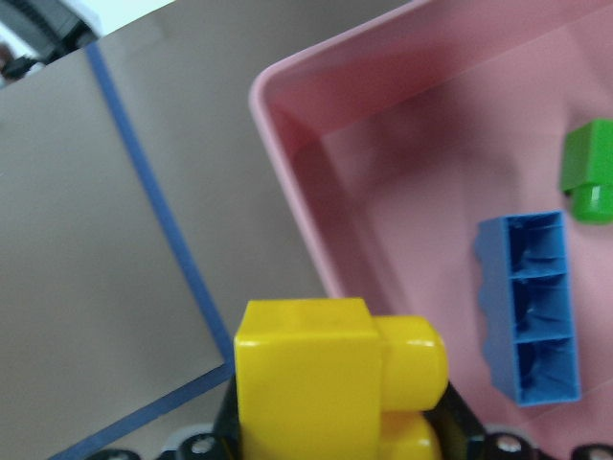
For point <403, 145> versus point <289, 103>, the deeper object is point <403, 145>.
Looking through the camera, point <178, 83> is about 28.7 centimetres away.
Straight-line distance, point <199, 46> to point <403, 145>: 14.7 centimetres.
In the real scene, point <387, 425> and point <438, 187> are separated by 18.0 centimetres, point to point.
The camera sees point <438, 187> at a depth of 27.6 centimetres.
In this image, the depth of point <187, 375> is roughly 27.4 centimetres.
